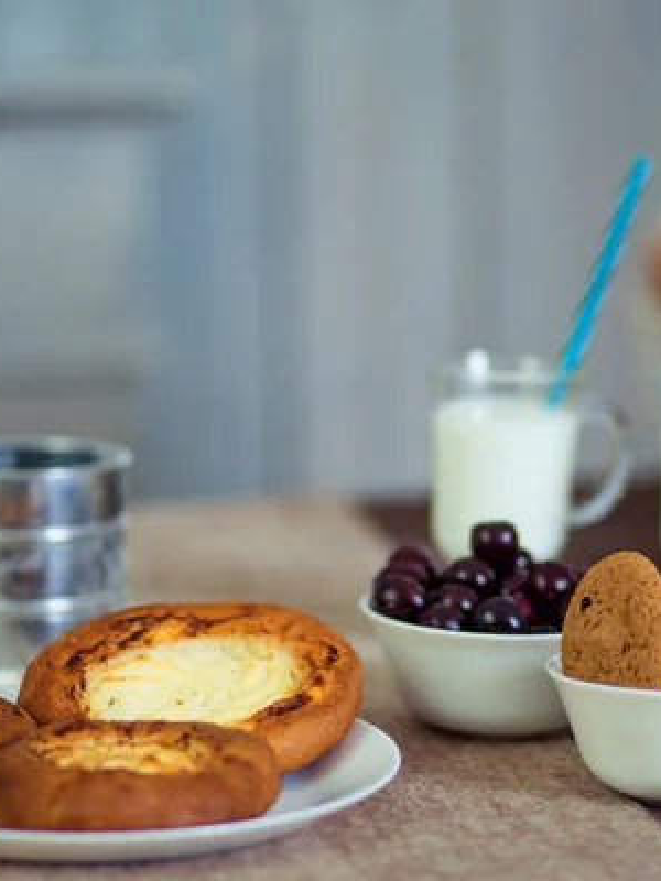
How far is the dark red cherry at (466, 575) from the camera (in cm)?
114.4
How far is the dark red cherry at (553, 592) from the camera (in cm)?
112.5
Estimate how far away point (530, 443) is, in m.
1.348
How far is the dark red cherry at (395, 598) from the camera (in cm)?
114.2
